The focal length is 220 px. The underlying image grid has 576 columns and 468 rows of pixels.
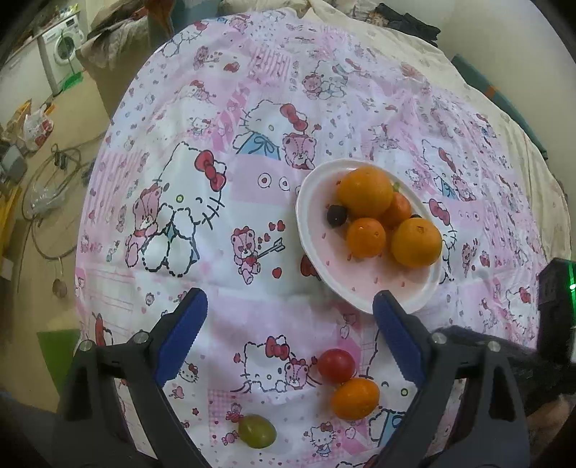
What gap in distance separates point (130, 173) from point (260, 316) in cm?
21.8

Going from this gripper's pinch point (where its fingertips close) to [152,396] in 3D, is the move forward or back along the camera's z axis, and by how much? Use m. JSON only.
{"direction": "back", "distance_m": 0.090}

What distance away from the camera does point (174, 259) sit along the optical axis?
0.165 meters

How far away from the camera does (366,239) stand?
0.691 ft

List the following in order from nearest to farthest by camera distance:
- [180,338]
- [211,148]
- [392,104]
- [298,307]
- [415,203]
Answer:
[180,338]
[298,307]
[211,148]
[415,203]
[392,104]

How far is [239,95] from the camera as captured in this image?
0.940ft

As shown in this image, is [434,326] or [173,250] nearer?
[173,250]

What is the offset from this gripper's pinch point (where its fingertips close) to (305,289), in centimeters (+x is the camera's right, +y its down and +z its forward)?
(1.6, 2.0, 7.1)

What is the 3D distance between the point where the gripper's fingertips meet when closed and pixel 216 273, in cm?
7.6

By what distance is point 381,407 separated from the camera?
0.154 meters

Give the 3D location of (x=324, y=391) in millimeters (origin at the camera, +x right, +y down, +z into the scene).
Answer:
(32, 145, 162)

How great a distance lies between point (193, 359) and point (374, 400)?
0.155m

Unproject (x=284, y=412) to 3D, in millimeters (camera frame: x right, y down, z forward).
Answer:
(-4, 156, 144)

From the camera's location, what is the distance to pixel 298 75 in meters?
0.361

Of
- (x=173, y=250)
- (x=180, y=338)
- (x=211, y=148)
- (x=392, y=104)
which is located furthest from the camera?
(x=392, y=104)

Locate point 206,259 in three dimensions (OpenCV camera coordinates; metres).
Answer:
(-0.069, 0.024, 0.176)

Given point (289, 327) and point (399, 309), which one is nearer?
point (399, 309)

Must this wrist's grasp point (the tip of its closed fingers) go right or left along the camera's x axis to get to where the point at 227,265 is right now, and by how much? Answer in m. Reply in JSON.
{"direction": "left", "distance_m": 0.053}

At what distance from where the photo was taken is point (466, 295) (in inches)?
9.43

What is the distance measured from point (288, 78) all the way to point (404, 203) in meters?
0.308

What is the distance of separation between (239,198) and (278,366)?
6.38 inches

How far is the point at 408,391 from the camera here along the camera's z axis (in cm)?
16.3

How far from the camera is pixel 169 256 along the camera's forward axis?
6.51 inches

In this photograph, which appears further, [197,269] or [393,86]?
[393,86]

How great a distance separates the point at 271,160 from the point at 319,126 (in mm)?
102

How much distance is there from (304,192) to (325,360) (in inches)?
6.43

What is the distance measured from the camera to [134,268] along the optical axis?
6.10 inches
